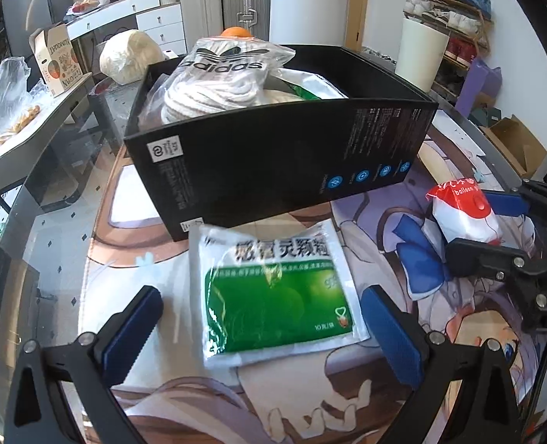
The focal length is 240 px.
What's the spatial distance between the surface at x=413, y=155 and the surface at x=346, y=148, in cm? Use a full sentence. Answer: distance from the surface at x=413, y=155 to the surface at x=346, y=148 is roughly 6.9 centimetres
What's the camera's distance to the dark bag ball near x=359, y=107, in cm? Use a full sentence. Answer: This image doesn't seem to have a dark bag ball in it.
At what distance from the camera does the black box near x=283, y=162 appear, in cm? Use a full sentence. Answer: The depth of the black box near x=283, y=162 is 11.3 centimetres.
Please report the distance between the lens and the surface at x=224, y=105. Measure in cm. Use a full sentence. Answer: Measured from the camera, the surface at x=224, y=105 is 9.4 centimetres away.
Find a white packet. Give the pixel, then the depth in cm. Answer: x=313, y=84, 14.0 centimetres
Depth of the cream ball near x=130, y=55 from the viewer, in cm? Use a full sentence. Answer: The estimated depth of the cream ball near x=130, y=55 from the camera is 26.2 centimetres.
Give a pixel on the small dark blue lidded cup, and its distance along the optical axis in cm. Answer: No small dark blue lidded cup in view, so I can't say.
